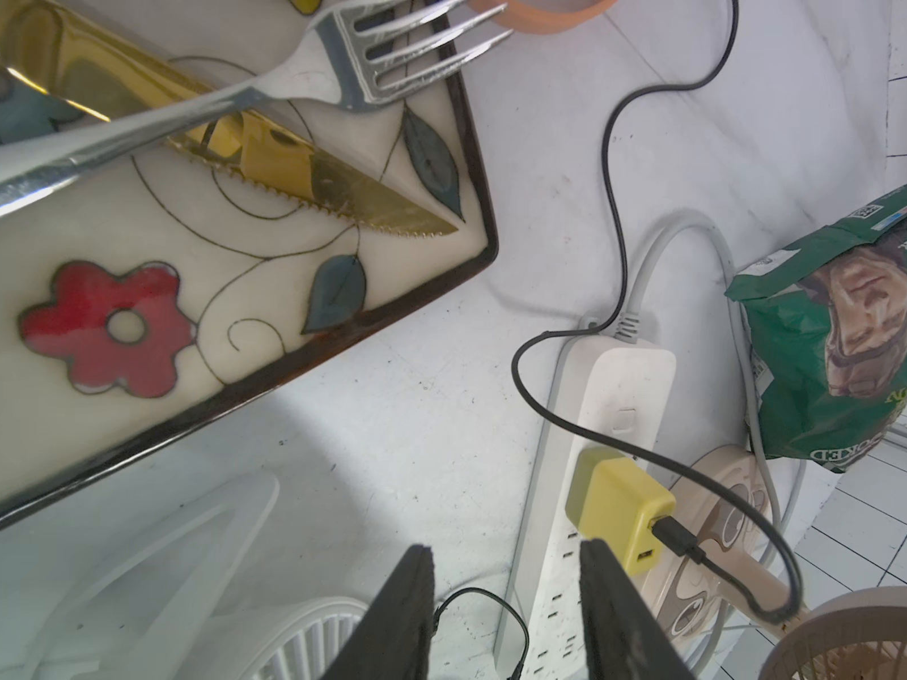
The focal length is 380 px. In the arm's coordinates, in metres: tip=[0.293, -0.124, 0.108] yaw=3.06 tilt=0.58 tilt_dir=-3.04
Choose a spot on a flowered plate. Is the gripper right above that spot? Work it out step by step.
Flowered plate: pixel (162, 291)
Going straight down, the gripper lands at: (369, 396)
Error right in the image ≈ -0.057 m
Error up in the image ≈ 0.055 m
Image right, in the arm's axes = (cos(yaw), sin(yaw)) = (cos(3.06), sin(3.06)) = (-0.997, 0.082)
Image up, in the arm's axes = (-sin(yaw), cos(yaw)) = (-0.082, -0.997)
Move = error right * image right + error up * image up = -0.057 * (-0.997, 0.082) + 0.055 * (-0.082, -0.997) = (0.052, -0.060) m
Target = tip + move = (0.293, -0.124) + (0.052, -0.060) = (0.345, -0.184) m
Length of the move = sqrt(0.052^2 + (-0.060)^2) = 0.079 m
Lined up (within 0.02 m)? 0.079 >= 0.02, so no
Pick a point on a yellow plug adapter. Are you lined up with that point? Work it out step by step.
Yellow plug adapter: pixel (615, 504)
Going straight down, the gripper lands at: (369, 396)
Error right in the image ≈ 0.098 m
Error up in the image ≈ -0.058 m
Image right, in the arm's axes = (cos(yaw), sin(yaw)) = (cos(3.06), sin(3.06)) = (-0.997, 0.082)
Image up, in the arm's axes = (-sin(yaw), cos(yaw)) = (-0.082, -0.997)
Move = error right * image right + error up * image up = 0.098 * (-0.997, 0.082) + (-0.058) * (-0.082, -0.997) = (-0.093, 0.066) m
Target = tip + move = (0.293, -0.124) + (-0.093, 0.066) = (0.200, -0.058) m
Length of the move = sqrt((-0.093)^2 + 0.066^2) = 0.114 m
Lined up (within 0.02 m)? 0.114 >= 0.02, so no
